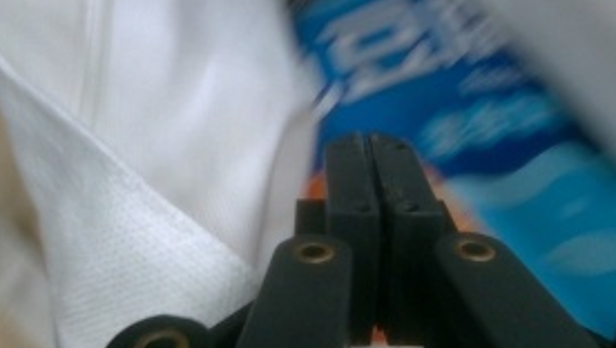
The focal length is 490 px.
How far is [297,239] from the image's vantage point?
7.5cm

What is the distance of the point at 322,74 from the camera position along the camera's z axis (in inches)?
7.64

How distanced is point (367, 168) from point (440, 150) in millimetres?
81

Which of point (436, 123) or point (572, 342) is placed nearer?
point (572, 342)

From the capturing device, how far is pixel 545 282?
0.14 metres

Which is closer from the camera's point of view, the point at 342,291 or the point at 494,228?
the point at 342,291

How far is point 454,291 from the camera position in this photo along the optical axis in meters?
0.06

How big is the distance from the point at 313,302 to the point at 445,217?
3.0 cm

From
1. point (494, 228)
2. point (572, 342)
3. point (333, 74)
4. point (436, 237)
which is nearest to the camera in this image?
point (572, 342)

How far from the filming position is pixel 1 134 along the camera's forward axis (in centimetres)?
23.3

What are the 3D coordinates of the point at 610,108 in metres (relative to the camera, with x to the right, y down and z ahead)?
(0.116, -0.025, 0.181)

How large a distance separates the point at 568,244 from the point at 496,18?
10.1 cm

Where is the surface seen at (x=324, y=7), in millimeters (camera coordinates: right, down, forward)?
(7, -73, 208)

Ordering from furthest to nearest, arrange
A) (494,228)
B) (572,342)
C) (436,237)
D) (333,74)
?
(333,74)
(494,228)
(436,237)
(572,342)

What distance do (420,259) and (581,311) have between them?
0.09 meters

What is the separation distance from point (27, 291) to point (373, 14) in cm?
18.9

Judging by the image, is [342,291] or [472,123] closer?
[342,291]

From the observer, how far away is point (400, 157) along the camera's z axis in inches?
3.82

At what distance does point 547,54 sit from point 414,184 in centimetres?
14.1

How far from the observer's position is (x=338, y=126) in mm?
182

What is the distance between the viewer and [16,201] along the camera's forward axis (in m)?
0.22

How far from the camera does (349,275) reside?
0.217ft

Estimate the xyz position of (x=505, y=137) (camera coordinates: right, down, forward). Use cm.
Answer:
(7.1, -1.3, 17.2)
